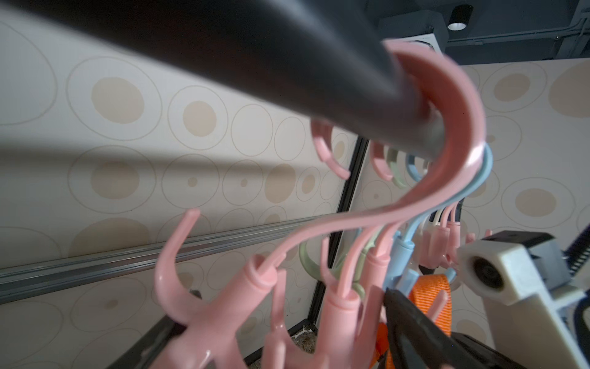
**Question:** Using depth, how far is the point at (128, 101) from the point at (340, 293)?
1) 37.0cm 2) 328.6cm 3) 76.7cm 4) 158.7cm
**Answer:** 1

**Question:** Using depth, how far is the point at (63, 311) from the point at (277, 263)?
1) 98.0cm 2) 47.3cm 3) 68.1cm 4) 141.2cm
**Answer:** 2

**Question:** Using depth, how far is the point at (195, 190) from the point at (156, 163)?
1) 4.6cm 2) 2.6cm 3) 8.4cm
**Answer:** 3

